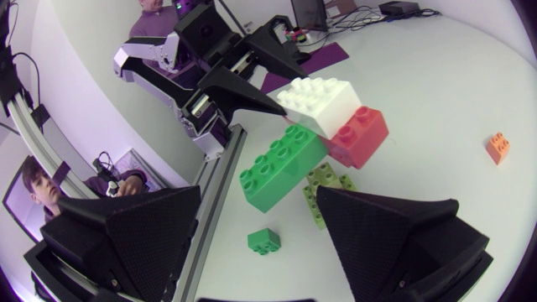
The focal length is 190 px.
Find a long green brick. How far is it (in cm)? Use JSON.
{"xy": [280, 168], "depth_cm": 12.2}
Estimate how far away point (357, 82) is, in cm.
39.4
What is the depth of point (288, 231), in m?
0.236
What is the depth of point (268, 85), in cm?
71.5
